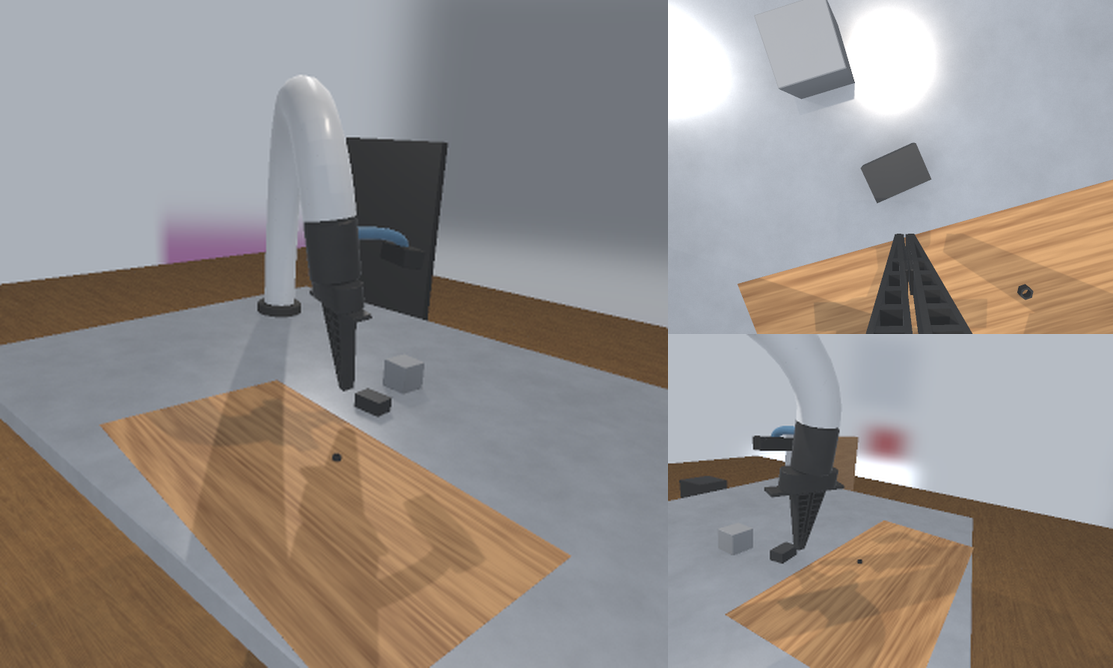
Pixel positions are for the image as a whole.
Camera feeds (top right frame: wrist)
I'd like to know the distance between the nut seen at (1027, 295) and point (1043, 42).
A. 110 millimeters B. 63 millimeters C. 193 millimeters
C. 193 millimeters

how far between the cube seen at (805, 47) and the block seen at (895, 172)
A. 93 millimeters B. 59 millimeters
A. 93 millimeters

Distance of point (1085, 178) relative to point (872, 133)?
A. 241 millimeters B. 167 millimeters
B. 167 millimeters

Between the nut seen at (1027, 295) and the block seen at (895, 172), what's closest to the camera?
A. the block B. the nut
A. the block

